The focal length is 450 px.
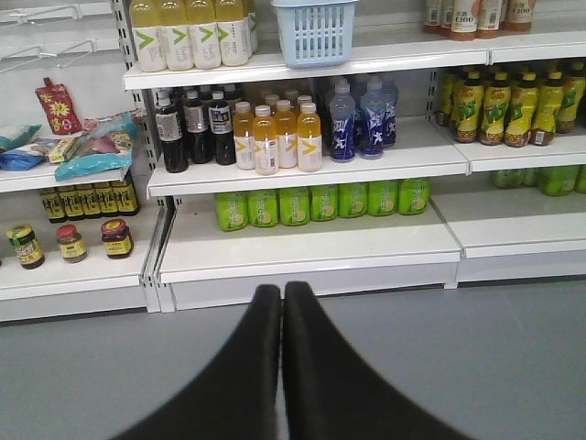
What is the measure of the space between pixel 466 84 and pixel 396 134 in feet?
0.84

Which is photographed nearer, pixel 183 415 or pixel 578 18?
pixel 183 415

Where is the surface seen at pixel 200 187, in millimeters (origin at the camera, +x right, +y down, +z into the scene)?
(-223, -41, 1253)

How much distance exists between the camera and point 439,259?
135.0 centimetres

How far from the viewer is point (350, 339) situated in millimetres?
1260

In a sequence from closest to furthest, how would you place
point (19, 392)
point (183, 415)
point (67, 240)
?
point (183, 415), point (19, 392), point (67, 240)

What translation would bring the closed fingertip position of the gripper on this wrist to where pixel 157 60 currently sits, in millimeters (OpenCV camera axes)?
(-298, -371, 973)

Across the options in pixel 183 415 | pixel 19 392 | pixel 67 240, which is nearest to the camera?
pixel 183 415

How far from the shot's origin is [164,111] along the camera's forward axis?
1231mm

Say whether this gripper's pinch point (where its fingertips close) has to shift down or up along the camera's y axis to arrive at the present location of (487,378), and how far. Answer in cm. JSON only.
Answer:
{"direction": "down", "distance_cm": 40.4}

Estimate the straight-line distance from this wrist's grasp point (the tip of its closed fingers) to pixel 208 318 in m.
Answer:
1.31

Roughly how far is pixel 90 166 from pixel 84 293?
0.41 metres

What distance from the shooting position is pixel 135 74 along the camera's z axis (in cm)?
110.1

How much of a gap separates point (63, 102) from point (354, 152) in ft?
3.04

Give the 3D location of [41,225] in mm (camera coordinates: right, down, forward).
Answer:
(-834, 82, 1585)

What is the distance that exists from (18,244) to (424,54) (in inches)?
48.03

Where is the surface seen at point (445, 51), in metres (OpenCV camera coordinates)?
(0.402, -0.370, 1.113)

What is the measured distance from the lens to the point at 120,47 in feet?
4.49

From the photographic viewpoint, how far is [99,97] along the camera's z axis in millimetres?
1460

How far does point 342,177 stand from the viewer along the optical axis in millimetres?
1257

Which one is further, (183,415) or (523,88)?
(523,88)

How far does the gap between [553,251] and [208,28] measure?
1.16 m

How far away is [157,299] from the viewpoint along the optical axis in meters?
1.38

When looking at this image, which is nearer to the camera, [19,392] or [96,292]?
[19,392]

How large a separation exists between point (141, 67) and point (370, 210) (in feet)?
2.77

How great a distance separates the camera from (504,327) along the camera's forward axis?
1264mm

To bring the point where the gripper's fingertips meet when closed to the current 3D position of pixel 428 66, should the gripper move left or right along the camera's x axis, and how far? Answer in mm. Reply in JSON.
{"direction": "right", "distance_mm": 362}
